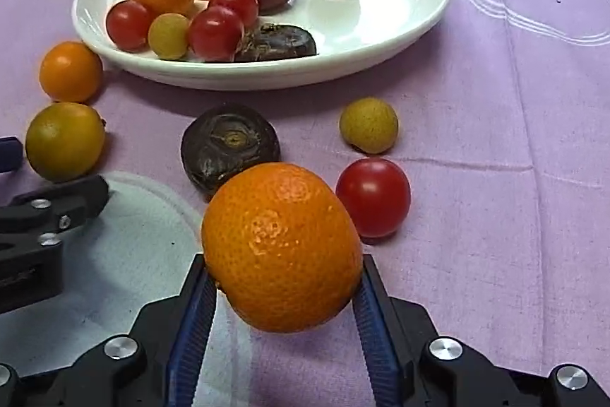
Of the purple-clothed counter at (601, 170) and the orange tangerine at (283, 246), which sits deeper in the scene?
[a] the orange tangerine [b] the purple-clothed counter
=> [b]
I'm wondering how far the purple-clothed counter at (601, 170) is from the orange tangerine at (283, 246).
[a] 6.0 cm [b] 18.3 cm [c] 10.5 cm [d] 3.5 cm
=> [b]
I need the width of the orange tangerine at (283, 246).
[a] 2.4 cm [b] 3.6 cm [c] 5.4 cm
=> [b]
